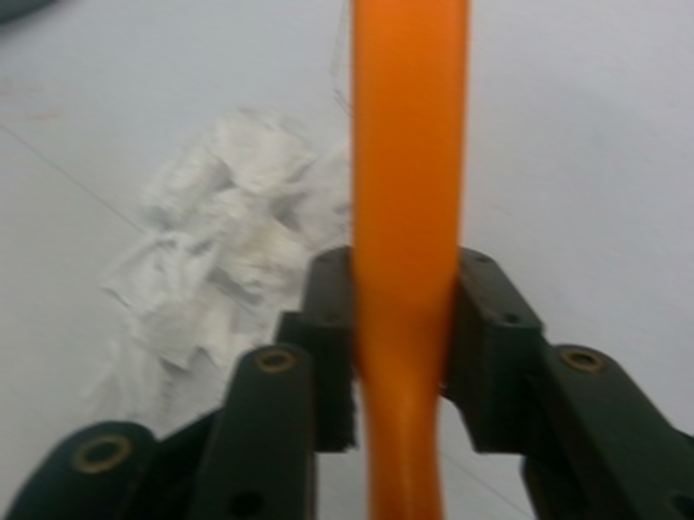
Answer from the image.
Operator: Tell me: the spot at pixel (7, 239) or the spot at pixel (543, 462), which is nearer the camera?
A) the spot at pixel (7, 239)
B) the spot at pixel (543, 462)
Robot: B) the spot at pixel (543, 462)
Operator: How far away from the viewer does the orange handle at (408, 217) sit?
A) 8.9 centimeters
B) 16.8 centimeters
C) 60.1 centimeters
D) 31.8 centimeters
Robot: A) 8.9 centimeters
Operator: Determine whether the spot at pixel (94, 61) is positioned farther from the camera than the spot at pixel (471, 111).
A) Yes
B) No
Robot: A) Yes
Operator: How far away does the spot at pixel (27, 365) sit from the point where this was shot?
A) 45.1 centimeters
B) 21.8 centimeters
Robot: B) 21.8 centimeters
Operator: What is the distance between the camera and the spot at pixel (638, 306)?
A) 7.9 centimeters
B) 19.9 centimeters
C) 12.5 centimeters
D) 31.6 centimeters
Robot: B) 19.9 centimeters
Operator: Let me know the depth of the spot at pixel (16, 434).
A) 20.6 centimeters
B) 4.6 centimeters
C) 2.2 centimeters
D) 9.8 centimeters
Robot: A) 20.6 centimeters
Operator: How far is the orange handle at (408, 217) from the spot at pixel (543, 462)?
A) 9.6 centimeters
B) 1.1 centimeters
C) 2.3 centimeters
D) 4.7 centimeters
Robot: D) 4.7 centimeters
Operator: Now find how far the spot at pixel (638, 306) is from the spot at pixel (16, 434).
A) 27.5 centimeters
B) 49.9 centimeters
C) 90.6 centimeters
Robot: A) 27.5 centimeters
